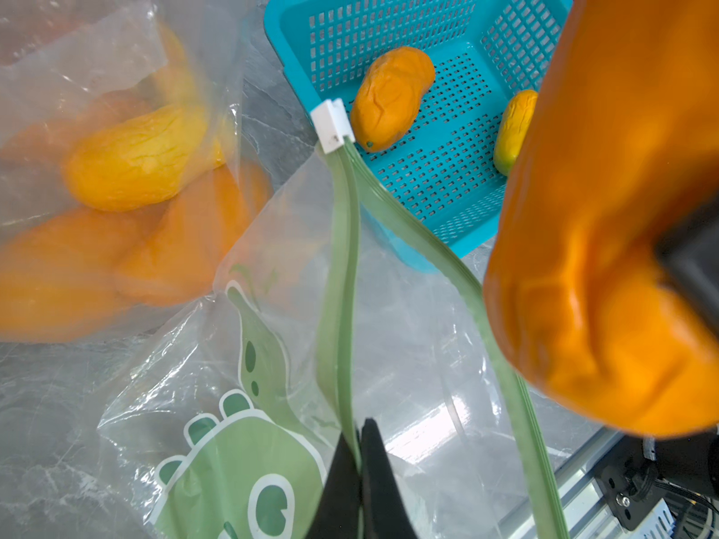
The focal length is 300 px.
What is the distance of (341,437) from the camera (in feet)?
0.28

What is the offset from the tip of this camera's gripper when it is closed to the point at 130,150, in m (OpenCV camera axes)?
(-0.155, -0.124, 0.107)

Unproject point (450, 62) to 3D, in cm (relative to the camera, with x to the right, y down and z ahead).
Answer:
(12.8, -27.5, 42.1)

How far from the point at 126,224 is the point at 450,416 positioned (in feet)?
1.11

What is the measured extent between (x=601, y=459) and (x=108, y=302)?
1.716ft

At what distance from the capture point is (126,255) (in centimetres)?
21.2

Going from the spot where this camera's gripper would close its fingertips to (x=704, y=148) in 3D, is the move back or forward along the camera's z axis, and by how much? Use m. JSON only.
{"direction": "back", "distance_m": 0.054}

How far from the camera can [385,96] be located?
1.025ft

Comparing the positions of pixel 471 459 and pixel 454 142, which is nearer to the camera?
pixel 471 459

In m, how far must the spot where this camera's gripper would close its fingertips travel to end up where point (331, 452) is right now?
0.16

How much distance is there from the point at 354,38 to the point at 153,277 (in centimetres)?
30.1

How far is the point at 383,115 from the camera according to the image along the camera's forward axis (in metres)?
0.31

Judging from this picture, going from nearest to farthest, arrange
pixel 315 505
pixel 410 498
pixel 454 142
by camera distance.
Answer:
pixel 315 505 < pixel 410 498 < pixel 454 142

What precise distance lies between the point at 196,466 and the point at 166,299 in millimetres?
143

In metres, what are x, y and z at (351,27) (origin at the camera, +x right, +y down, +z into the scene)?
(-0.009, -0.237, 0.311)

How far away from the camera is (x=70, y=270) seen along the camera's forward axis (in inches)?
7.92

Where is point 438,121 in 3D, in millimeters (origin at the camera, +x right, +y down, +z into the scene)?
(105, -185, 397)

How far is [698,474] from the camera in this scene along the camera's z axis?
321 millimetres

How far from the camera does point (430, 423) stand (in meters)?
0.32

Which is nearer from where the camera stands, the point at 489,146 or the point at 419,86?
the point at 419,86

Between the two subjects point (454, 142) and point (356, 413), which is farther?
point (454, 142)

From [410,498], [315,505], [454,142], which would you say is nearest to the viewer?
[315,505]

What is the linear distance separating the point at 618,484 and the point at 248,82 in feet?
2.04

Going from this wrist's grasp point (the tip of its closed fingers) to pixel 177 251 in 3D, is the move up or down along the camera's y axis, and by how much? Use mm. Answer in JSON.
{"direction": "up", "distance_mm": 61}

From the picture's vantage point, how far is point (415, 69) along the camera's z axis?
1.113 ft

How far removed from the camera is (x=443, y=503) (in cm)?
31.3

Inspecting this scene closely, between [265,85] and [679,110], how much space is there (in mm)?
393
